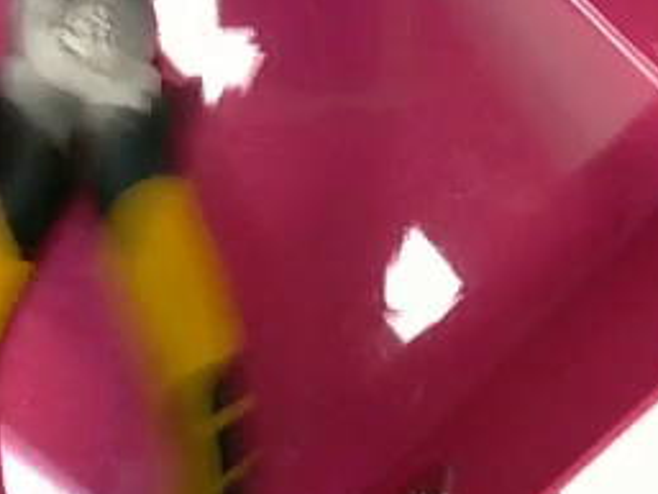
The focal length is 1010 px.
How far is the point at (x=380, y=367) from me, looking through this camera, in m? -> Roughly 0.175 meters from the viewpoint.
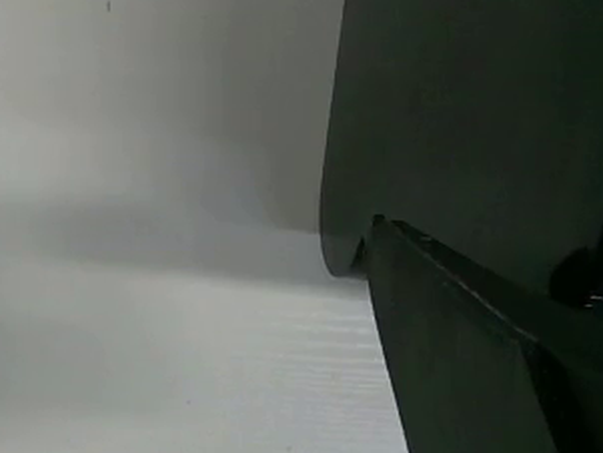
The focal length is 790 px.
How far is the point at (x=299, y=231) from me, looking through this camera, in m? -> Roughly 0.298 meters from the viewpoint.
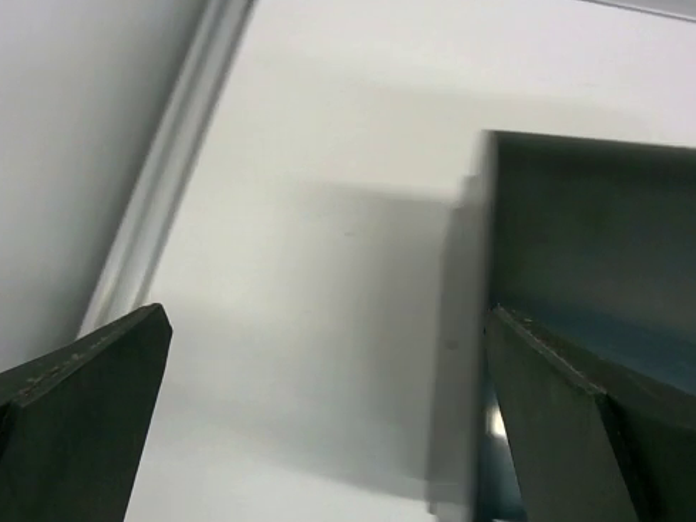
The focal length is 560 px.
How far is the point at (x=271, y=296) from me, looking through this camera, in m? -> Roughly 0.418 meters from the viewpoint.
